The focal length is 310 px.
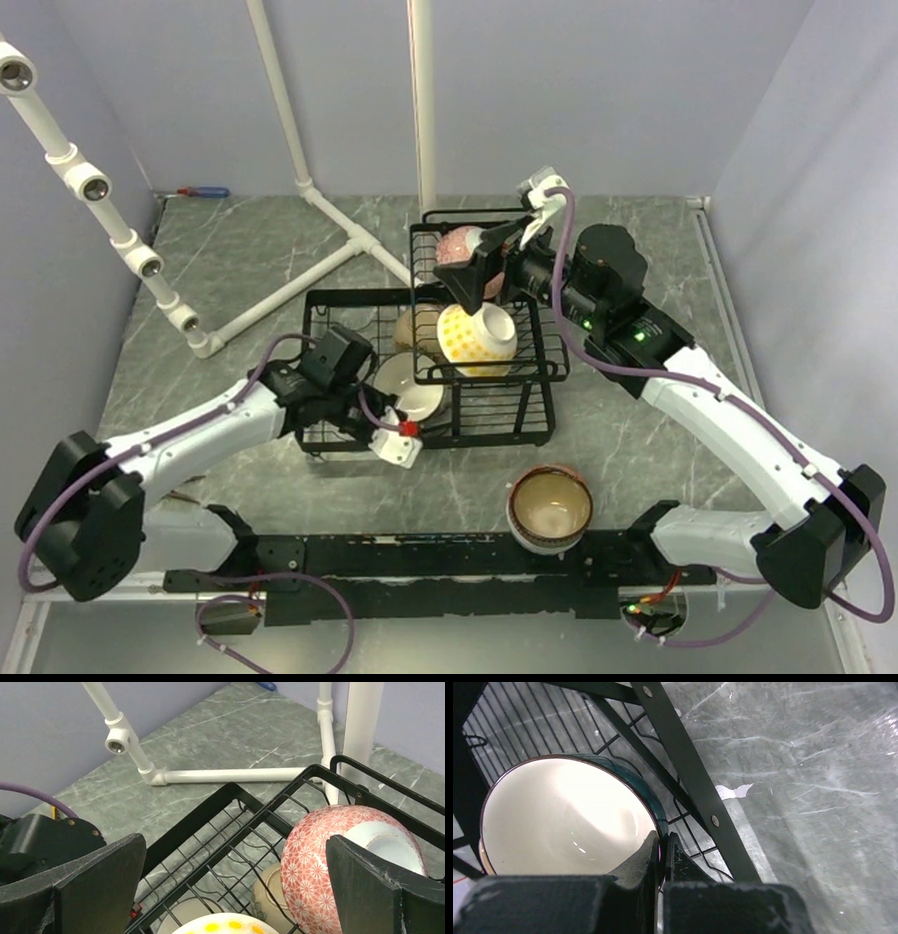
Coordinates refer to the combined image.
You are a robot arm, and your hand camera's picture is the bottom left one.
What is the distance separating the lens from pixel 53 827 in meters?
0.255

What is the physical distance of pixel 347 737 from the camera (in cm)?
26.0

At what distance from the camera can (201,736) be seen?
747 mm

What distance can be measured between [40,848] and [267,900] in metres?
0.265

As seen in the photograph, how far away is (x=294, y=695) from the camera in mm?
750

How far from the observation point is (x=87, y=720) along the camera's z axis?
70.3cm

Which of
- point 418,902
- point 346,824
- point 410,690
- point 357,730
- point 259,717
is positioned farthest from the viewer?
point 259,717

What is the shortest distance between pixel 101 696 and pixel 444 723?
56.2cm

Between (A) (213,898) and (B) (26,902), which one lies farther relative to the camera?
(A) (213,898)

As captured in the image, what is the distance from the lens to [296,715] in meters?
0.721

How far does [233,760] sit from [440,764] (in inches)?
15.71

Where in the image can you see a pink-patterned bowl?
(318, 861)

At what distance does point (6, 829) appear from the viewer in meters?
0.285

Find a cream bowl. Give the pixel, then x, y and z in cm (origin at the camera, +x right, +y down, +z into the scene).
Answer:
(269, 901), at (6.1, 11.9, 40.0)

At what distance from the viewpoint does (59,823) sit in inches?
10.25

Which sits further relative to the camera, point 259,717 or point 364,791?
point 259,717

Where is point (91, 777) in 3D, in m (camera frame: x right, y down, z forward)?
(-0.299, -0.071, 0.742)

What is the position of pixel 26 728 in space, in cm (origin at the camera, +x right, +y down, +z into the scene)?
(-38.4, -15.6, 64.1)

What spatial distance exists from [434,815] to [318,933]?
412mm
